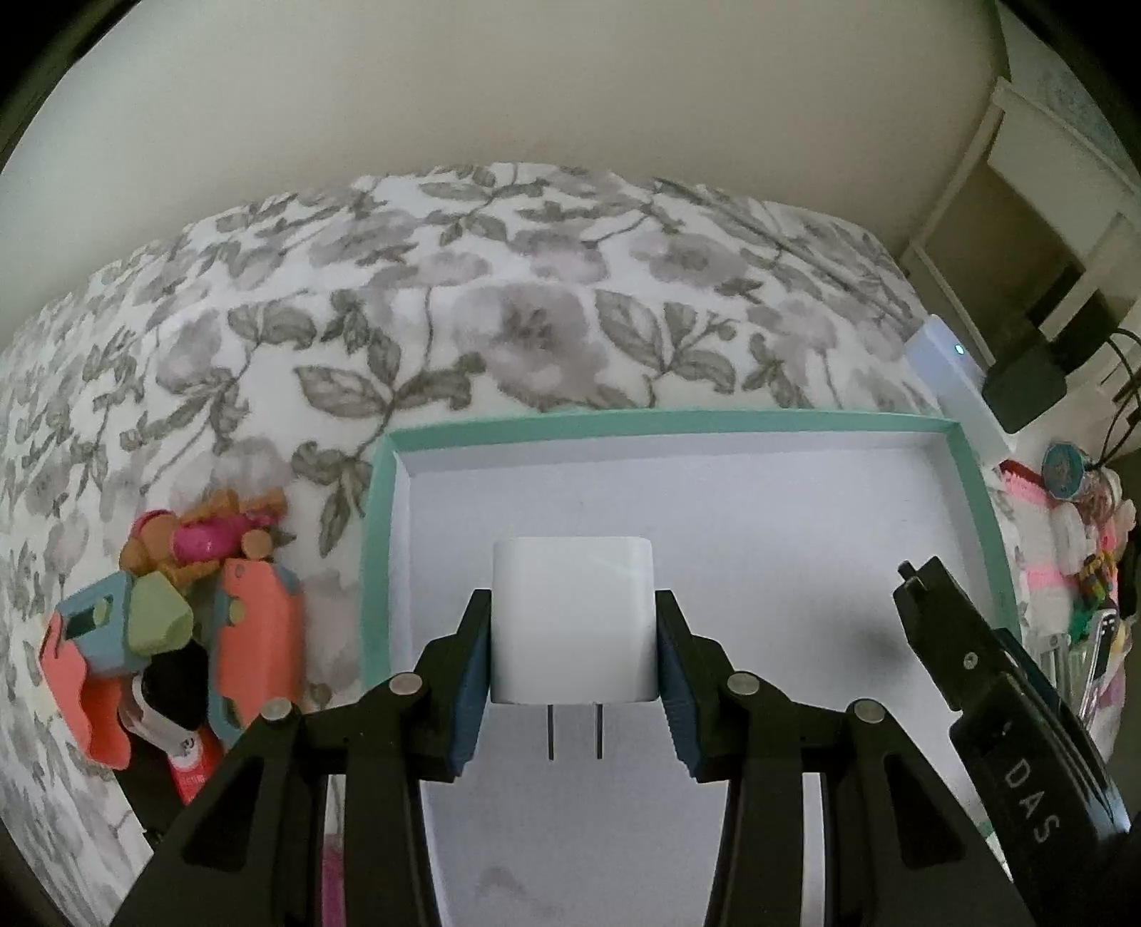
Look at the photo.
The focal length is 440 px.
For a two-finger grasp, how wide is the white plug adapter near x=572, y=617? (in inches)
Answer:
~1.5 in.
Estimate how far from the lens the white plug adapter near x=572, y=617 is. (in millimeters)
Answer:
~97 mm.
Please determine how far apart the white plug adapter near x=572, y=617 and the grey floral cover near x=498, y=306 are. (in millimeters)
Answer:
~156 mm.
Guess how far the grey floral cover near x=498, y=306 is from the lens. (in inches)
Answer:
~7.7 in.
